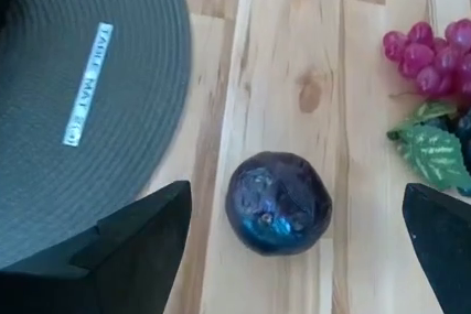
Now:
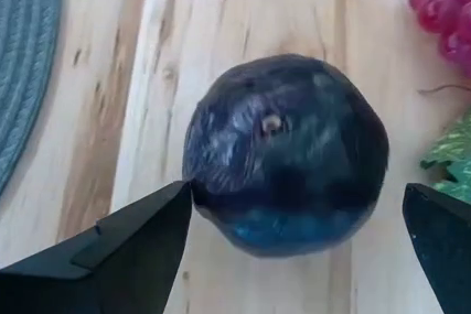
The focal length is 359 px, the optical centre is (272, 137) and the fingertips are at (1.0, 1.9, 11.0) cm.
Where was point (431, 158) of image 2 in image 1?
[392, 130]
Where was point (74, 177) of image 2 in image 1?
[200, 140]
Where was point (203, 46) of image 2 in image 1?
[264, 72]
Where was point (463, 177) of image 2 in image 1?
[408, 139]
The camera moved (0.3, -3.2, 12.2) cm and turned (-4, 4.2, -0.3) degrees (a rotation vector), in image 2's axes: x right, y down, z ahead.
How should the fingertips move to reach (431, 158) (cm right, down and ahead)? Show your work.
Same point in image 1: (392, 130)
Lens distortion: small
Without the rotation = (392, 130) rotated by (4, -4.2, 0.3) degrees = (364, 106)
Disparity in x = 364 - 431 = -67 px
Pixels from centre = 364 - 272 = 92 px
Depth = (focal length * move right - pixels from centre * move ahead) / disparity = (359 * 0.3 - 92 * 12.2) / (-67) = (107.7 - 1122.4) / (-67) = -1014.7 / (-67) = 15.1 cm
Right of the camera = (x - centre x) * depth / focal length = (431 - 272) * 15.1 / 359 = 6.7 cm
Down from the camera = (y - centre y) * depth / focal length = (158 - 137) * 15.1 / 359 = 0.9 cm
From the fingertips = (right, down, depth) - fingertips = (6.7, 0.9, 15.1) - (1.0, 1.9, 11.0) = (5.7, -1.0, 4.1) cm
Between the fingers? no
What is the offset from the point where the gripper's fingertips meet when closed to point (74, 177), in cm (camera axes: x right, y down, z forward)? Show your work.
Same point in image 1: (200, 140)
Lens distortion: small
Without the rotation = (200, 140) rotated by (4, -4.2, 0.3) degrees = (172, 114)
Disparity in x = 172 - 74 = 98 px
Pixels from centre = 172 - 272 = -100 px
Depth = (focal length * move right - pixels from centre * move ahead) / disparity = (359 * 0.3 - (-100) * 12.2) / 98 = (107.7 - (-1220)) / 98 = 1327.7 / 98 = 13.5 cm
Right of the camera = (x - centre x) * depth / focal length = (74 - 272) * 13.5 / 359 = -7.4 cm
Down from the camera = (y - centre y) * depth / focal length = (177 - 137) * 13.5 / 359 = 1.5 cm
From the fingertips = (right, down, depth) - fingertips = (-7.4, 1.5, 13.5) - (1.0, 1.9, 11.0) = (-8.4, -0.4, 2.5) cm
Between the fingers? no
